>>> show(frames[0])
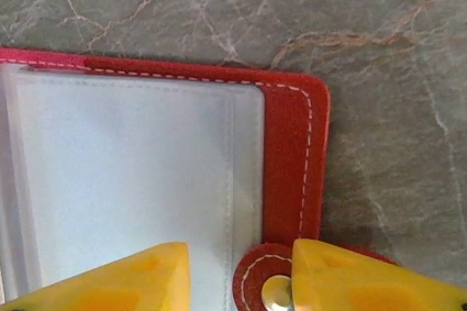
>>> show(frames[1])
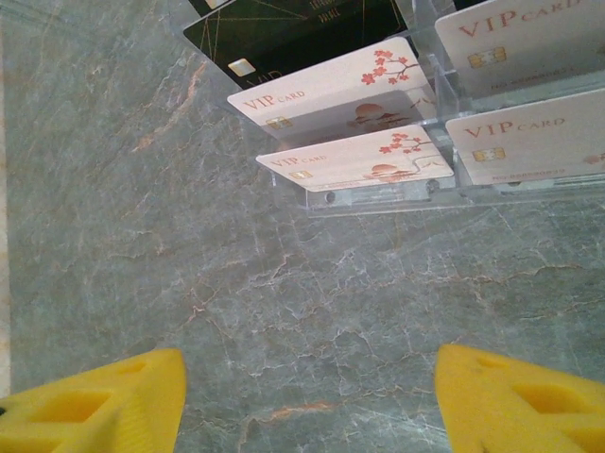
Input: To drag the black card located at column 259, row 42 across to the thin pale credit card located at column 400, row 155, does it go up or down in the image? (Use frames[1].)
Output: Down.
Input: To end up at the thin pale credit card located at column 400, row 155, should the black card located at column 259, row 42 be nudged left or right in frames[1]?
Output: Right.
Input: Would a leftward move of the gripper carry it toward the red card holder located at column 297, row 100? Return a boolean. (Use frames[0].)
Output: False
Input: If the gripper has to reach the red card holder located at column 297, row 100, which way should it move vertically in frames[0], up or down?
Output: Up.
